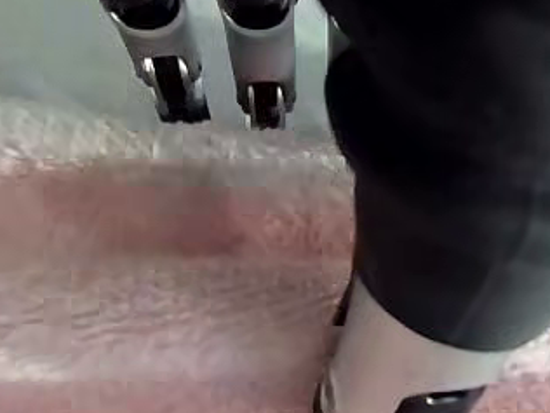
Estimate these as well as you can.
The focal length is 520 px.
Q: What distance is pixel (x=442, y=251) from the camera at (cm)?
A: Approximately 6.7 centimeters.
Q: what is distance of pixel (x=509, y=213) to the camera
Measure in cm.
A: Approximately 5.9 centimeters.
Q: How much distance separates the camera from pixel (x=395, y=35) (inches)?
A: Approximately 2.2 inches.
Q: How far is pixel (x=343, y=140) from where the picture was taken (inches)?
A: Approximately 2.8 inches.
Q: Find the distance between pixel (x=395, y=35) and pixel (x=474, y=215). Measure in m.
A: Approximately 0.023 meters.
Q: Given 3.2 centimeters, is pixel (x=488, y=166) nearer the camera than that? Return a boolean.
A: False
